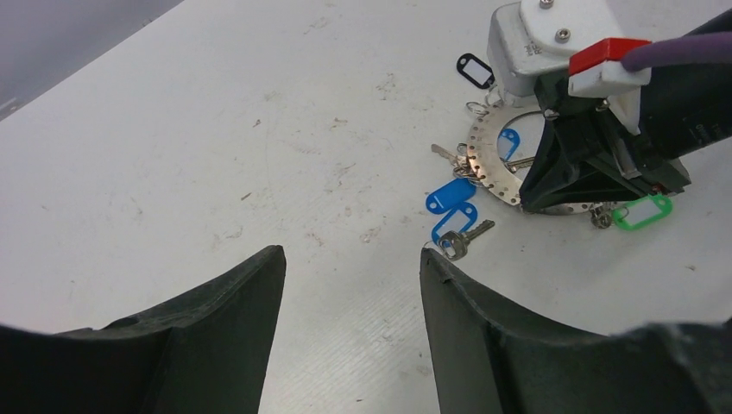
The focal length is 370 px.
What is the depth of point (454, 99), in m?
0.385
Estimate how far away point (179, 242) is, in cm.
38.2
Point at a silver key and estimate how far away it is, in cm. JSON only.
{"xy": [453, 241], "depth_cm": 32.4}
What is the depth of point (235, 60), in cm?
47.3
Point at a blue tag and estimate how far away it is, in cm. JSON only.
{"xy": [456, 191], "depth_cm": 34.3}
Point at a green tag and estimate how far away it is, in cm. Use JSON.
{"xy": [641, 211], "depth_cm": 30.4}
